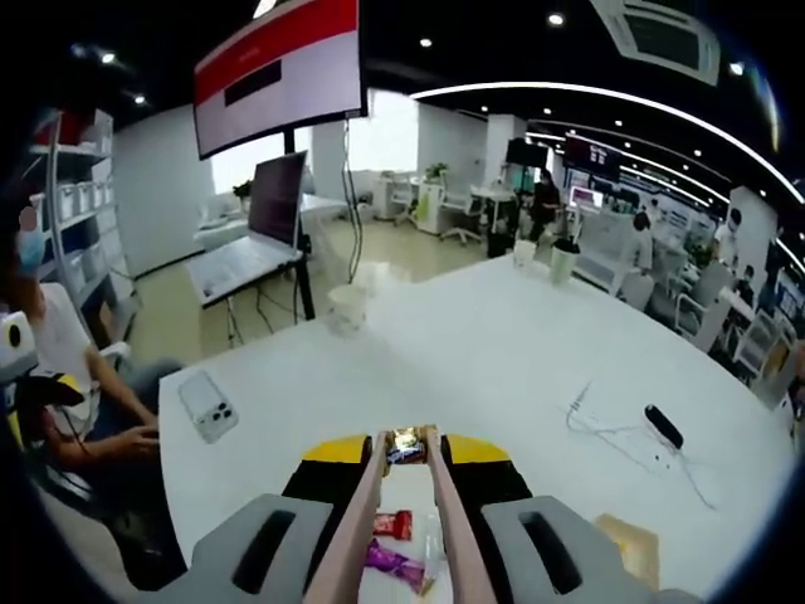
Of the pair the white cup at 347,298 and the phone at 214,415, the one farther out is the white cup.
The overall length of the white cup at 347,298 works out to 4 inches.
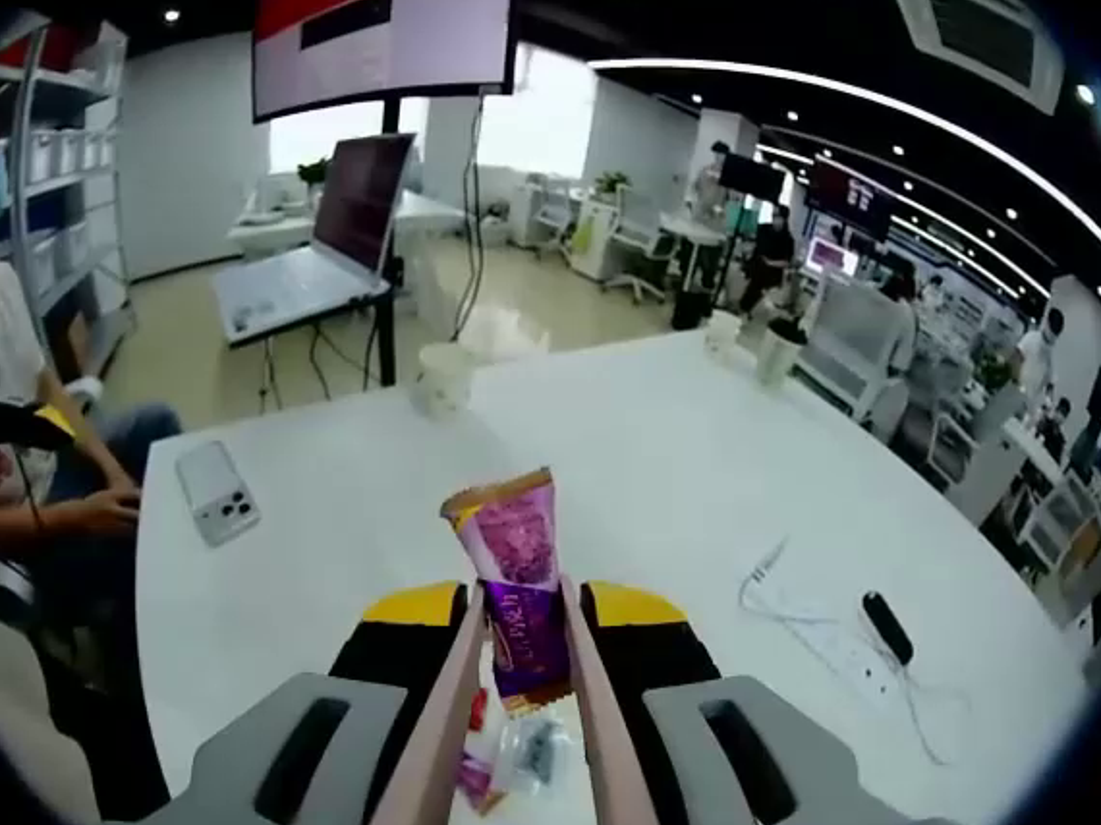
Of the pair the purple snack packet at 503,522 and the white phone, the one farther out is the white phone.
